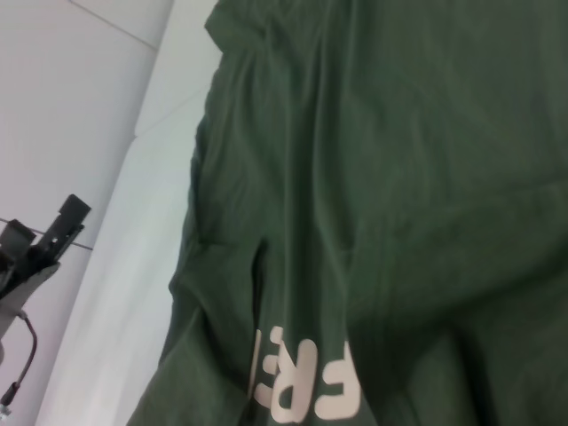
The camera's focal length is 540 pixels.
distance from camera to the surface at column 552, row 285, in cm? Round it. 23 cm
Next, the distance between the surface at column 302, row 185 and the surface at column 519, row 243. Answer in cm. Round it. 19 cm
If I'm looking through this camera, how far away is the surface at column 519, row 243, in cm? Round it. 25 cm
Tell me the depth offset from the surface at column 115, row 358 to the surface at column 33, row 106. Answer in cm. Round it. 25 cm
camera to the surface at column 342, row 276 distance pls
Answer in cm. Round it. 34 cm
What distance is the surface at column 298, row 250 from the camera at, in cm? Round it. 38 cm
